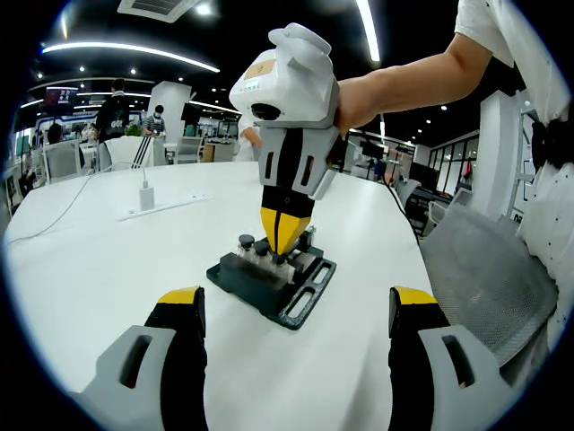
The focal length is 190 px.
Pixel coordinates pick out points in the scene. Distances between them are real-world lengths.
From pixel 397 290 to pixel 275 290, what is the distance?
0.370ft

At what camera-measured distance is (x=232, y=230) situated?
1.170 feet

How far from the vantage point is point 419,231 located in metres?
2.630

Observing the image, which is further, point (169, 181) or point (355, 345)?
point (169, 181)

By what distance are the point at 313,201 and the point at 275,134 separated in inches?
2.94

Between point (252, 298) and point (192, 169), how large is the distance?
0.912 metres

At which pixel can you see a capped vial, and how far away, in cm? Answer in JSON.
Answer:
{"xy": [244, 243], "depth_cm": 20.3}

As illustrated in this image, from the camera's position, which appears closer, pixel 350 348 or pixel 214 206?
pixel 350 348

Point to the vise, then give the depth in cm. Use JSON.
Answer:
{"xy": [300, 297], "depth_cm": 21.8}

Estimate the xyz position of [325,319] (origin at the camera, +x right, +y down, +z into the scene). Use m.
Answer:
(0.036, 0.126, 0.189)

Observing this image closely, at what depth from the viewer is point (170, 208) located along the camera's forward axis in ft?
1.267

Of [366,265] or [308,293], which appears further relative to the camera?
[366,265]

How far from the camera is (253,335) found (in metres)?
0.153

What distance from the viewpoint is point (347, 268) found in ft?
0.981

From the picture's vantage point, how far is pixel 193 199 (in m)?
0.472

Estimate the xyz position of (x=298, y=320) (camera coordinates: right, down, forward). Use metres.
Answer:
(0.005, 0.117, 0.177)

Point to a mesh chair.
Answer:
(489,260)

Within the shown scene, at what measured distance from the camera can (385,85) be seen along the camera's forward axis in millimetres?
144

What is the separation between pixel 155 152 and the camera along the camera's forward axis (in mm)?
876

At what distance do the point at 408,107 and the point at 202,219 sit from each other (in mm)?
413
